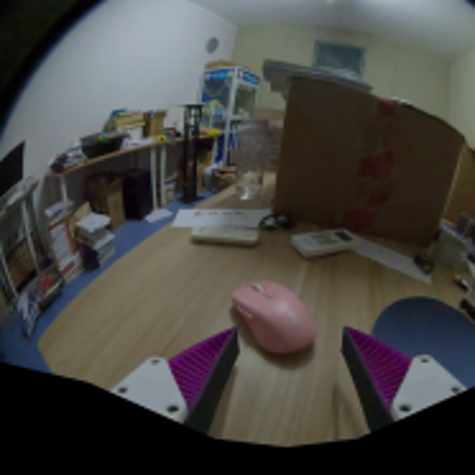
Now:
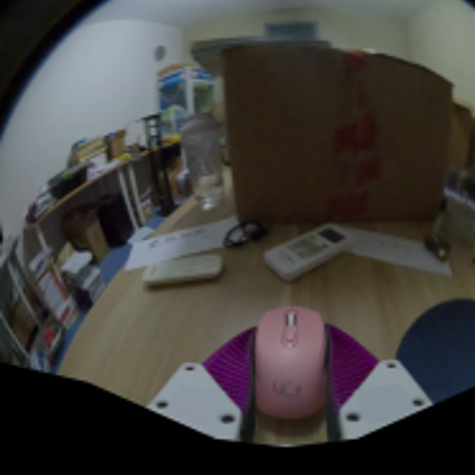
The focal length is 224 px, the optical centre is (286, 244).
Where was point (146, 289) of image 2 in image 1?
[192, 242]
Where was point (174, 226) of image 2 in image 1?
[215, 205]
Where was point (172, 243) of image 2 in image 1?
[215, 216]
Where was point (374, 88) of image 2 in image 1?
[396, 132]
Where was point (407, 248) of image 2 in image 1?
[399, 259]
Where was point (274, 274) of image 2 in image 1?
[296, 252]
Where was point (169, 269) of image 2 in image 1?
[216, 231]
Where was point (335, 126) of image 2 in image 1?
[362, 156]
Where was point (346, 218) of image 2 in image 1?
[356, 228]
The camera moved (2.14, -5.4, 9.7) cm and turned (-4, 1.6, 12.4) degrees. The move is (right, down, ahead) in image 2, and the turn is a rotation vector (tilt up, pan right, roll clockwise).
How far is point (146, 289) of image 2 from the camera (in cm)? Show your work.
Same point in image 1: (192, 242)
Lens distortion: too large to triangulate
Estimated depth: about 26.2 cm
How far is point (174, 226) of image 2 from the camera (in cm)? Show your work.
Same point in image 1: (215, 205)
Lens distortion: too large to triangulate
Estimated depth: about 42.0 cm
